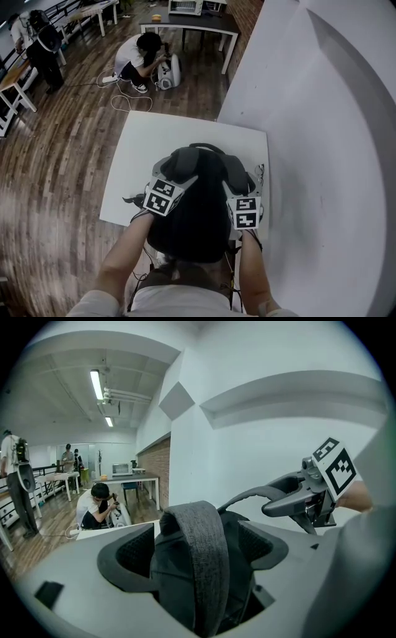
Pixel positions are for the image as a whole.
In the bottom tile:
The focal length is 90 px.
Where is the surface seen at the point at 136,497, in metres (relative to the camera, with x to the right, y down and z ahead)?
(-1.756, 0.542, 2.394)

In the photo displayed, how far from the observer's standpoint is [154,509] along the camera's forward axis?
82.02 inches

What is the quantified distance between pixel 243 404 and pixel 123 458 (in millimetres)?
6154

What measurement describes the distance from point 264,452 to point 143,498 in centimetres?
307.8

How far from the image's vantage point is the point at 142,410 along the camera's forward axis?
10.211ft

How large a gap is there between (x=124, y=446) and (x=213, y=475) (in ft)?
19.670

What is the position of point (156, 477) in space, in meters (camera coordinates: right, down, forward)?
(-0.878, -0.021, 1.865)

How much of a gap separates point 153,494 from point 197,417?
7.772 ft

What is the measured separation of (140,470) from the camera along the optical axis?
332.1 centimetres

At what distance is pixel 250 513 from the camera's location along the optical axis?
539 mm

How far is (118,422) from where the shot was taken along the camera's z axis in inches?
147.81

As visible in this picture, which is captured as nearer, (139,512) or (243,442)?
(243,442)

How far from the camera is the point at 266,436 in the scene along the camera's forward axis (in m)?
0.438

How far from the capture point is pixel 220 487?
718 mm

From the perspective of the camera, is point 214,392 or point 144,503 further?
point 144,503

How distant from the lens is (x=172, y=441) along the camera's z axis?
2.931ft

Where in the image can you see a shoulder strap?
(201, 534)
